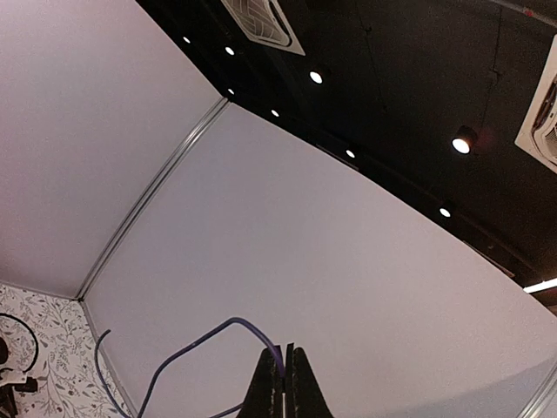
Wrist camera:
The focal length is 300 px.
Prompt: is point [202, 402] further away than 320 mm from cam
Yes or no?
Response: Yes

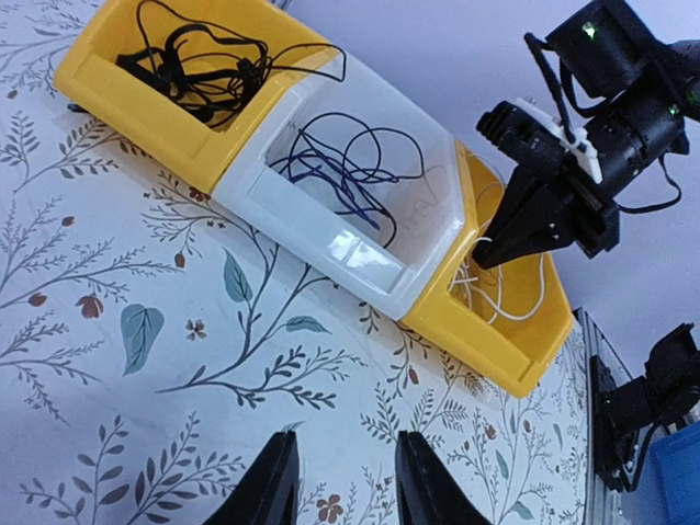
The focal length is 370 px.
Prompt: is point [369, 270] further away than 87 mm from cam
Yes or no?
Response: Yes

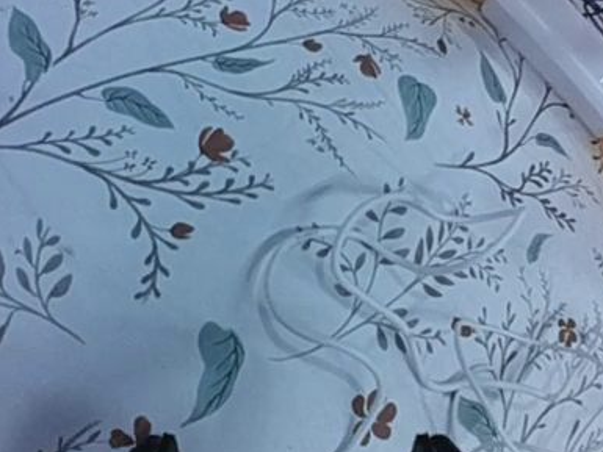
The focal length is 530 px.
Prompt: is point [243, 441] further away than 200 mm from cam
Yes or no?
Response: No

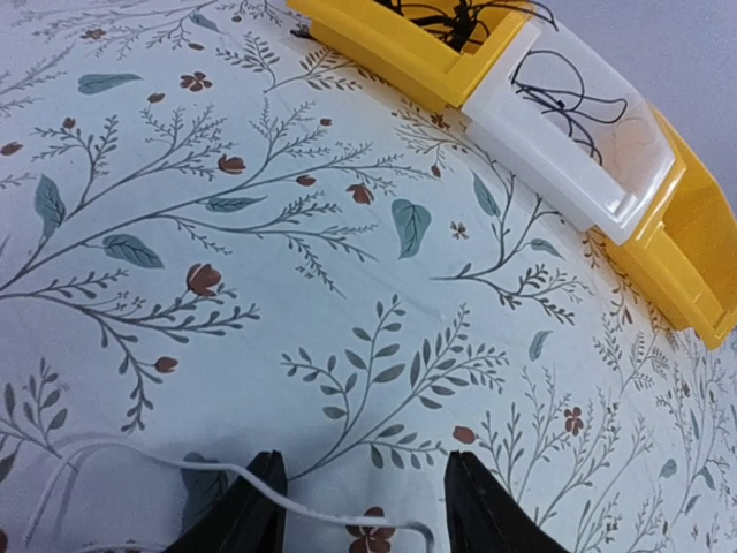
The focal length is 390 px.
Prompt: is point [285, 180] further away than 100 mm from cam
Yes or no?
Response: Yes

